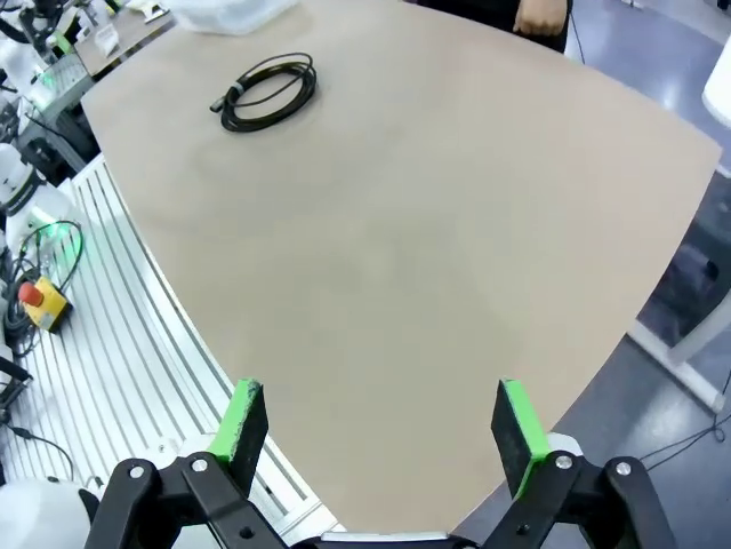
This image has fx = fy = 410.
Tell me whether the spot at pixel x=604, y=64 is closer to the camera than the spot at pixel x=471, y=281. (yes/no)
no

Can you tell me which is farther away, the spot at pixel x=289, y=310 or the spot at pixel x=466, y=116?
the spot at pixel x=466, y=116

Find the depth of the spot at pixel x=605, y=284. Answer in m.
0.323m

